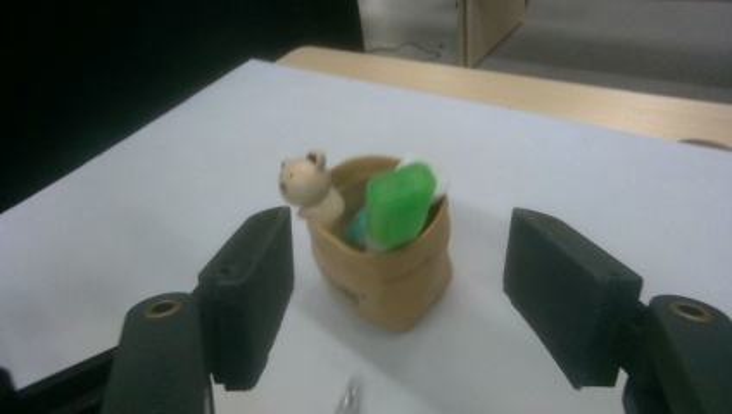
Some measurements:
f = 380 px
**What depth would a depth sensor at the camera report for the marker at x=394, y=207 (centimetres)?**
15.4 cm.

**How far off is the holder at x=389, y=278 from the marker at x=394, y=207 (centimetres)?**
4.3 cm.

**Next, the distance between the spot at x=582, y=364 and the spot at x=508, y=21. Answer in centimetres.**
207.1 cm.

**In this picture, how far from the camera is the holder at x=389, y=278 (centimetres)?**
18.0 cm.

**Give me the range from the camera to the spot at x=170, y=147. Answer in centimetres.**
42.3 cm.

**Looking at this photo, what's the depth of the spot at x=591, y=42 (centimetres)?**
169.7 cm.

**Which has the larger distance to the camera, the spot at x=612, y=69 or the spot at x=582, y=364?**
The spot at x=612, y=69.

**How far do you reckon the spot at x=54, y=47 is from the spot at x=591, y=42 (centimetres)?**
194.6 cm.

